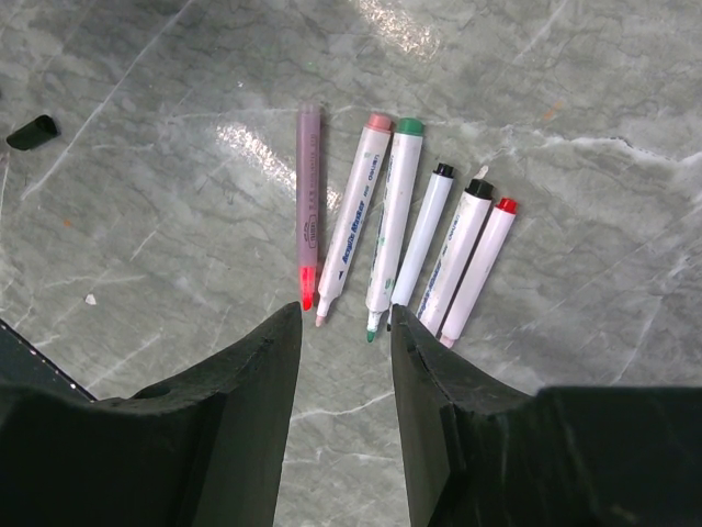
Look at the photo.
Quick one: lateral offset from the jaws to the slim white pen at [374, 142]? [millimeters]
right: 12

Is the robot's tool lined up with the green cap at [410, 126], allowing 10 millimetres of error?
nope

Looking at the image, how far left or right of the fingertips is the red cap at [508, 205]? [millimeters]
right: 70

